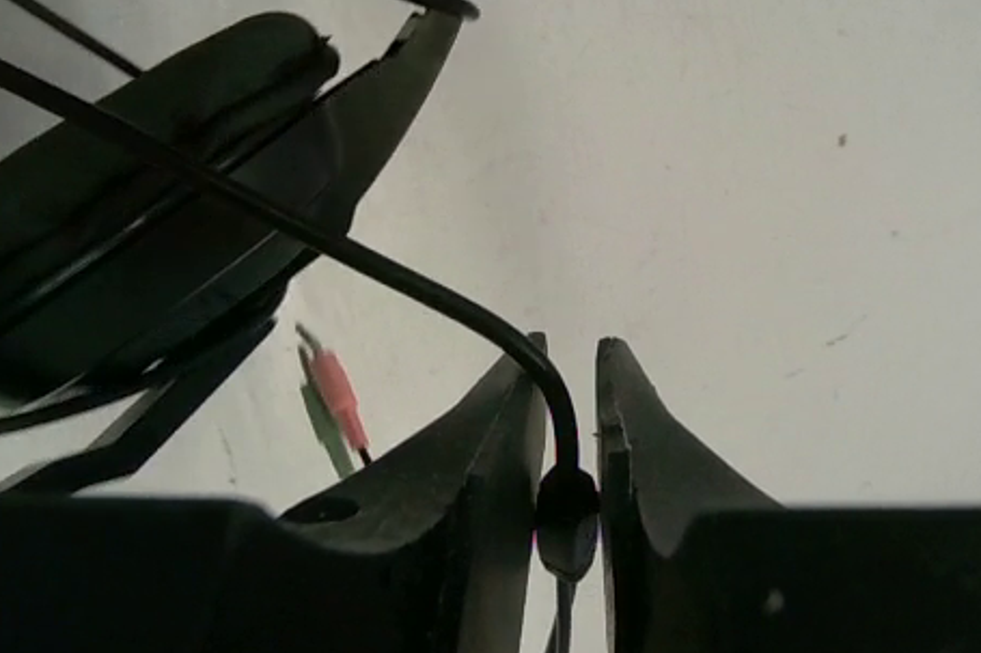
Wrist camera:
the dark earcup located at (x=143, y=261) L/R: left
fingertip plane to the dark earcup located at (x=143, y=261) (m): 0.007
